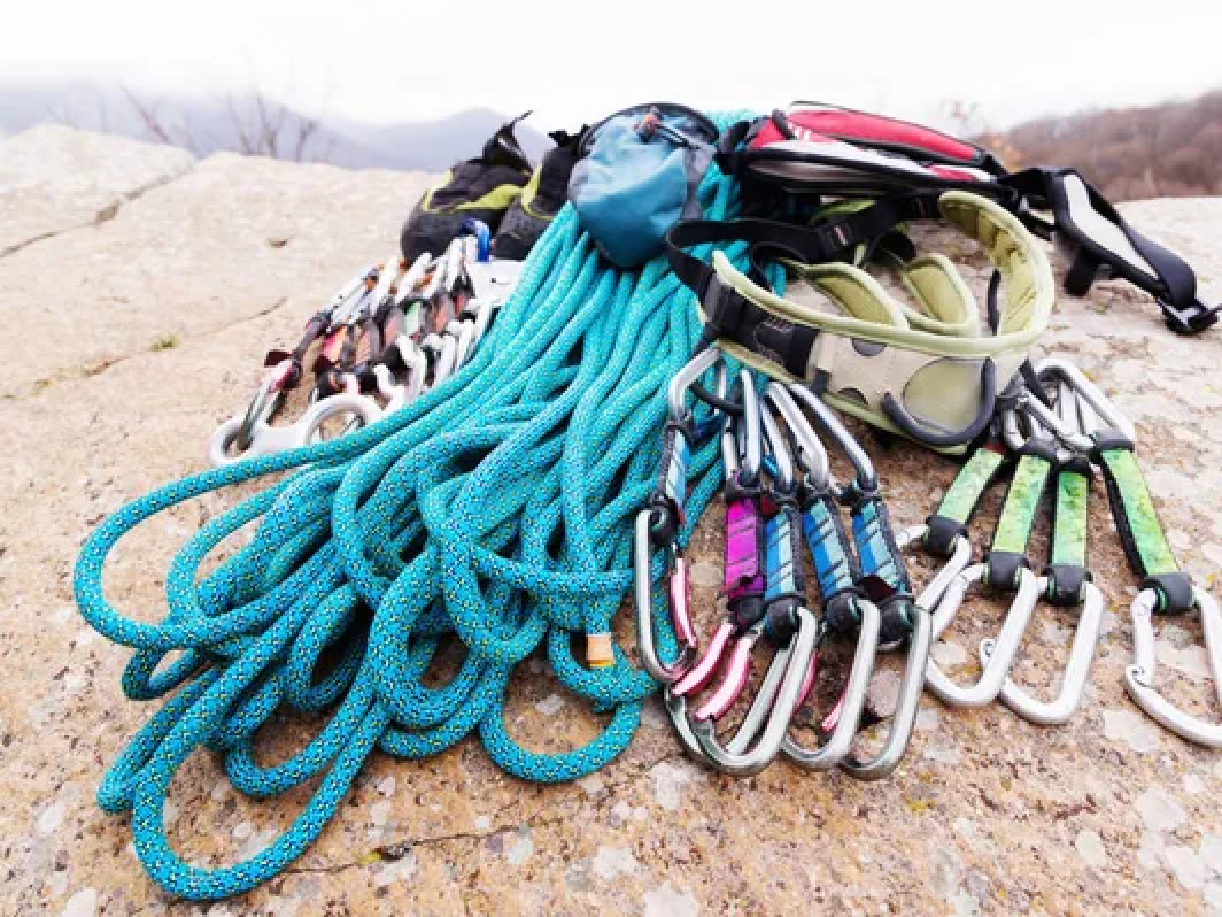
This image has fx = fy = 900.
**Depth reading at the metal clip located at x=1218, y=674 (centimetres)? Digits only.**
47.1

**Based on this photo, what's the distance between the metal clip located at x=1218, y=674 and the turquoise climbing rope located at x=419, y=564 (centimetres)? Digits only.**
42.3

**am i right that the blue stuff sack located at x=642, y=178 is further from camera than the turquoise climbing rope located at x=419, y=564**
Yep.

**Which is the more faraway one, the point at x=1170, y=396 or the point at x=304, y=711?**
point at x=1170, y=396

**Estimate the camera's range to the point at x=956, y=373. In centimetres, please. Digits only.**
57.7

**distance from the point at x=1170, y=396 to the blue stuff sack located at x=642, y=178 (centimetres)? Digits only.**
48.3

**Report the point-to-point distance between the point at x=3, y=557 and the point at x=956, y=373. In centimetres, please. Digits only.**
62.3

